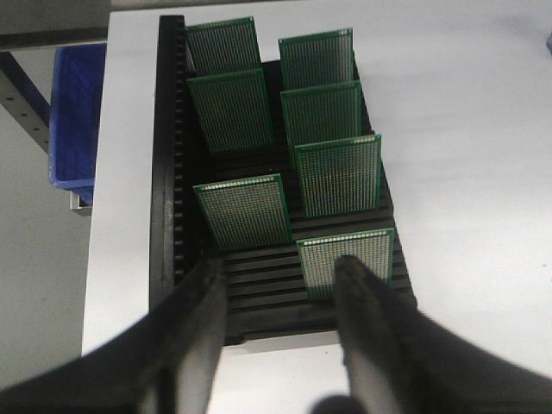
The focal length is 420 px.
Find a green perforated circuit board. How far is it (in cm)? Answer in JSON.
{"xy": [340, 172], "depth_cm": 31.1}
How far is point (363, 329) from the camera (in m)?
0.09
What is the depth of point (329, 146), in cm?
29.3
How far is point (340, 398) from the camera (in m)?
0.31
